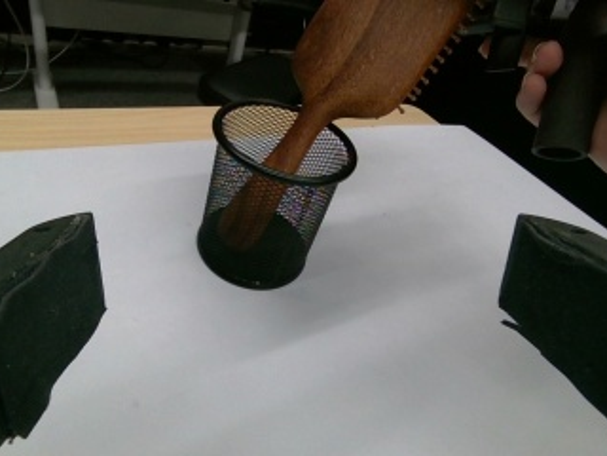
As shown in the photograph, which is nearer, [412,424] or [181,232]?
[412,424]

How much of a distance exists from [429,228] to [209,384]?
0.260 meters

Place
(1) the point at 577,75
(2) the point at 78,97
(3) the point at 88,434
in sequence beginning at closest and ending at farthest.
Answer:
(3) the point at 88,434 → (1) the point at 577,75 → (2) the point at 78,97

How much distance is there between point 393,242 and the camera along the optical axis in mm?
366

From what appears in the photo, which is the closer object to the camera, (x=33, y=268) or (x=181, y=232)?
(x=33, y=268)

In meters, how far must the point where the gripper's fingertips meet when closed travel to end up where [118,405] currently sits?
0.151

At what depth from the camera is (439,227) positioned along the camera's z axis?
0.407 m

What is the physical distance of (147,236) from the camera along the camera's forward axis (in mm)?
284

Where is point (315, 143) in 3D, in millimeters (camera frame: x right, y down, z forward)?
(8, -57, 278)

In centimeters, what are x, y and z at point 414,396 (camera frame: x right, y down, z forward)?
(6.8, 10.4, 25.9)

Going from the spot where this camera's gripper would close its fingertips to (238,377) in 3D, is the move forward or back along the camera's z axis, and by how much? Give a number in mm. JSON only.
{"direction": "forward", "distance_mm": 117}

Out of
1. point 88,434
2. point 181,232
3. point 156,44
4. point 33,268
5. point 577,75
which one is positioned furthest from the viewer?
point 156,44

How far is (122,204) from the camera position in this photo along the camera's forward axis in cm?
29.9

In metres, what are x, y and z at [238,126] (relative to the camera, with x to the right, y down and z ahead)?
(-0.042, -0.065, 0.261)

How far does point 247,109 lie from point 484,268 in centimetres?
25.6

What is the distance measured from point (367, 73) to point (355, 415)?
0.642ft

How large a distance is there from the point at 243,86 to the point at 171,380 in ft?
2.990

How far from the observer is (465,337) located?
30.9 cm

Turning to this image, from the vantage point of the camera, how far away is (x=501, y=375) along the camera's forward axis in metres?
0.295

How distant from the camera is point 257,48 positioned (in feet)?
7.501

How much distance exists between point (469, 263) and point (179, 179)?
10.48 inches

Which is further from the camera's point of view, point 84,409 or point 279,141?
point 279,141

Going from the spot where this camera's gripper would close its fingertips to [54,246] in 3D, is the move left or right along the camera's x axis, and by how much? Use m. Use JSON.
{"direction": "left", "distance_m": 0.045}

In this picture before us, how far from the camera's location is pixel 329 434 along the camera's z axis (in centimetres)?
22.3

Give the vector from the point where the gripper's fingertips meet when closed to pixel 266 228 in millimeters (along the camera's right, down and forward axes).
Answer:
(-25, -6, 134)

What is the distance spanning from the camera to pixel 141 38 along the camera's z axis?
1.953 meters

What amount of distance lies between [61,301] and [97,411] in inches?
6.19
